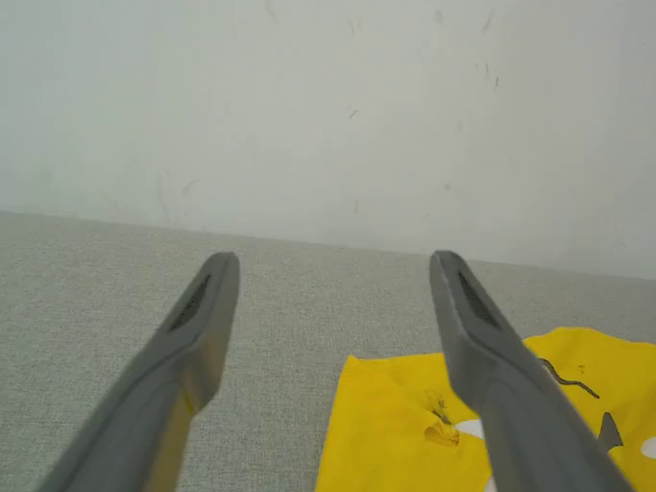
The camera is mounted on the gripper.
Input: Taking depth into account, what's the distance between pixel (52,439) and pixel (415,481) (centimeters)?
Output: about 18 centimeters
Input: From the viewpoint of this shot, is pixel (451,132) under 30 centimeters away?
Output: no
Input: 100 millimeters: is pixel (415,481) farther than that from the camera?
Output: yes
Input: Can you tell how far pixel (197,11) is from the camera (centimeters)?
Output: about 53 centimeters
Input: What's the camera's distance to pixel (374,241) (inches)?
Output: about 27 inches
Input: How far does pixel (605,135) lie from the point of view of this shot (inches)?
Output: about 25 inches
